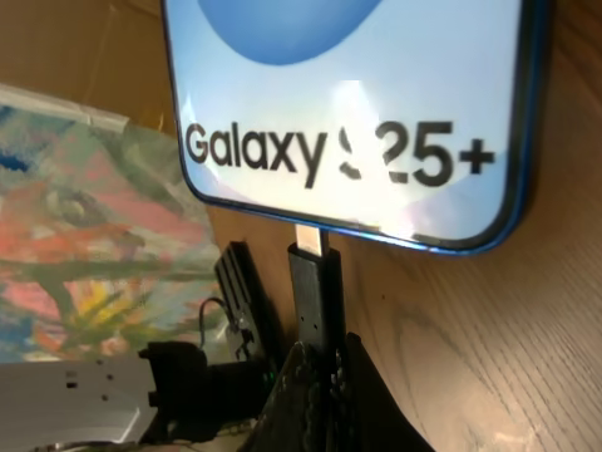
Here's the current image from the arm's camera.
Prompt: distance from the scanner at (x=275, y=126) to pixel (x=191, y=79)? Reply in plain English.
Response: I'd need a view that shows the scanner, and this one doesn't.

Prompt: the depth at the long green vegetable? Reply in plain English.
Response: I can't answer that: there isn't a long green vegetable in the photo.

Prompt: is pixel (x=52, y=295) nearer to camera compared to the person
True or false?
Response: I can't find the person in this picture.

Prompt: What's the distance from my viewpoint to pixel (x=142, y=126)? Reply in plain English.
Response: The depth is 0.826 m.

